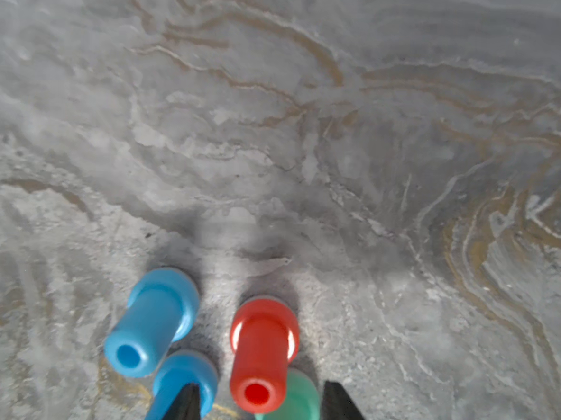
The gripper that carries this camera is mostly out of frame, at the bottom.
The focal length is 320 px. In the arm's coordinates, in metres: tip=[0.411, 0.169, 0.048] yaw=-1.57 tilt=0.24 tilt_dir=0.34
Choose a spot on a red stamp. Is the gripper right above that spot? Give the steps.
Red stamp: at (260, 356)
Where the gripper would land: (266, 398)
Offset right in the image: about -0.003 m
Offset up in the image: about 0.010 m
Image right, in the arm's axes = (cos(yaw), sin(yaw)) = (cos(-1.57), sin(-1.57)) = (0.001, -1.000)
Image up, in the arm's axes = (-sin(yaw), cos(yaw)) = (1.000, 0.001)
Move = offset right * image right + offset up * image up = -0.003 * (0.001, -1.000) + 0.010 * (1.000, 0.001) = (0.010, 0.003) m
New position = tip + move = (0.411, 0.169) + (0.010, 0.003) = (0.421, 0.172) m
Length of the move = sqrt(0.010^2 + 0.003^2) = 0.010 m
Lined up (within 0.02 m)? 0.010 < 0.02, so yes
